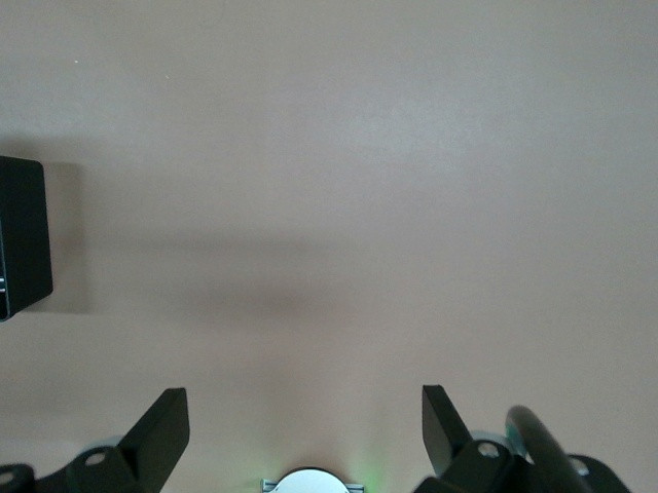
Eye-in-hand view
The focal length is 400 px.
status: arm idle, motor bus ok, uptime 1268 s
So how far is the point at pixel (20, 236) from the spot at (559, 118)?
Answer:
About 83.0cm
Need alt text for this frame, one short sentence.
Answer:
Wrist camera view of a plain, pale surface with dark parts at the edges.
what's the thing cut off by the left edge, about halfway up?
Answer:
a black, boxy object, not sure what
What depth does the camera see the spot at (110, 93) at?
Answer:
About 61.5cm
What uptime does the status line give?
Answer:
1268 s
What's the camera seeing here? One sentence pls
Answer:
A mostly bare greyish-beige surface with soft shadows, a black boxy object partly in view on the left, and black gripper parts with a white rounded piece along the bottom.
I need to know: is the point at pixel (20, 236) over 100cm from the camera? (yes/no)
Answer:
No
